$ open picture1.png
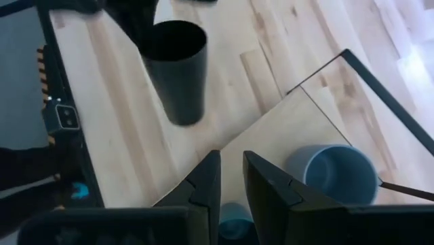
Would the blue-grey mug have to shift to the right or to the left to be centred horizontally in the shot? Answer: left
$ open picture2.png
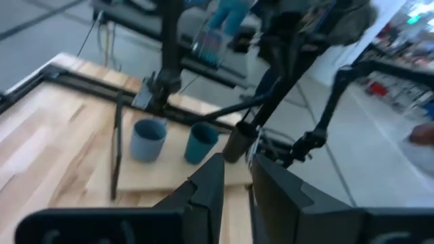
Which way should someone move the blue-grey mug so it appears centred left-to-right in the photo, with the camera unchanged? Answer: right
